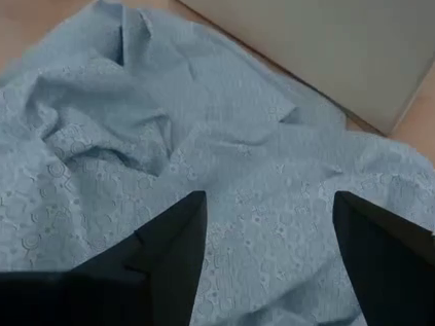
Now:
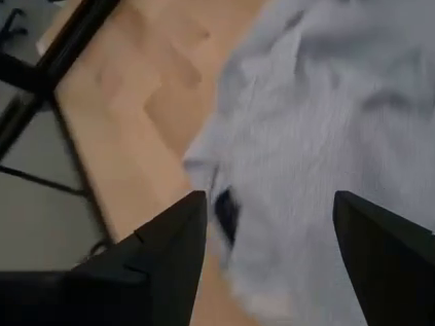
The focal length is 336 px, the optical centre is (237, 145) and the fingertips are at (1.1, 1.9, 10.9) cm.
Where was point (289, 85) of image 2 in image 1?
[14, 122]
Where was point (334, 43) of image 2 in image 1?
[80, 92]
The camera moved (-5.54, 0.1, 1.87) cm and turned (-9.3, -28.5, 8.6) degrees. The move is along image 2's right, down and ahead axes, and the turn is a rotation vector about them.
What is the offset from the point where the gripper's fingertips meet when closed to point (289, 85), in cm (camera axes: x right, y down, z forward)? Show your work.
Match in image 1: (14, 122)
Lens distortion: small
With the camera's turn undone = (14, 122) rotated by (9.3, 28.5, -8.6) degrees = (201, 91)
Parallax in x = 201 - 289 = -88 px
Pixels from centre = 201 - 237 = -36 px
Depth = (focal length * move right - pixels from centre * move ahead) / parallax = (336 * (-5.54) - (-36) * 1.87) / (-88) = (-1861.44 - (-67.32)) / (-88) = -1794.12 / (-88) = 20.4 cm
Right of the camera = (x - centre x) * depth / focal length = (289 - 237) * 20.4 / 336 = 3.2 cm
Down from the camera = (y - centre y) * depth / focal length = (85 - 145) * 20.4 / 336 = -3.6 cm
Offset = (right, down, depth) - fingertips = (3.2, -3.6, 20.4) - (1.1, 1.9, 10.9) = (2.1, -5.5, 9.5) cm
Between the fingers? no
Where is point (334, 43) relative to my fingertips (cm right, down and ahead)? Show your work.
Match in image 1: (80, 92)
Lens distortion: small
With the camera's turn undone = (80, 92) rotated by (9.3, 28.5, -8.6) degrees = (245, 52)
Parallax in x = 245 - 334 = -89 px
Pixels from centre = 245 - 237 = 8 px
Depth = (focal length * move right - pixels from centre * move ahead) / parallax = (336 * (-5.54) - 8 * 1.87) / (-89) = (-1861.44 - 14.96) / (-89) = -1876.4 / (-89) = 21.1 cm
Right of the camera = (x - centre x) * depth / focal length = (334 - 237) * 21.1 / 336 = 6.1 cm
Down from the camera = (y - centre y) * depth / focal length = (43 - 145) * 21.1 / 336 = -6.4 cm
Offset = (right, down, depth) - fingertips = (6.1, -6.4, 21.1) - (1.1, 1.9, 10.9) = (5.0, -8.3, 10.2) cm
Between the fingers? no
